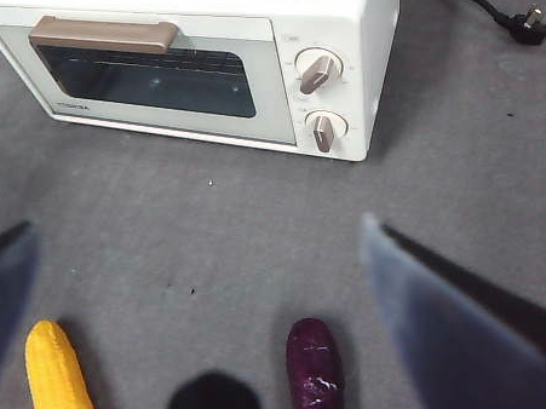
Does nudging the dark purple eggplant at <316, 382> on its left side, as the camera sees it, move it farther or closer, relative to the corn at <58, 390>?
farther

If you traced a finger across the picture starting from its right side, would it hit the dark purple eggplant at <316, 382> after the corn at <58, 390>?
no

